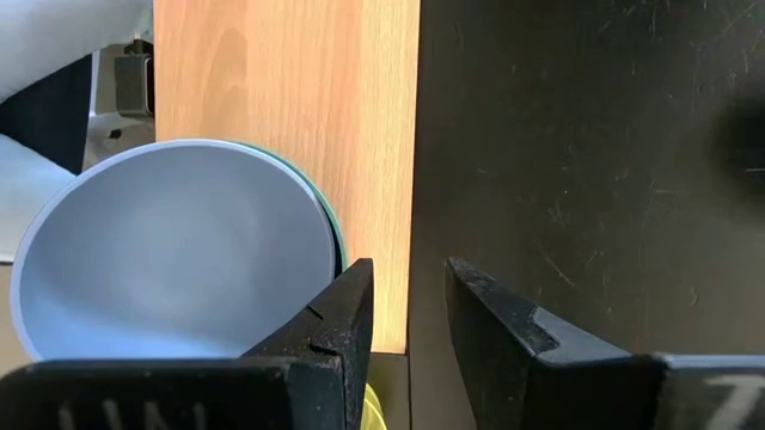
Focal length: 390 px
> Check: the grey-blue bowl seen at (176, 255) lies to the left of the end effector?
Yes.
> What depth would a depth sensor at the camera report for the grey-blue bowl seen at (176, 255)?
20.1 cm.
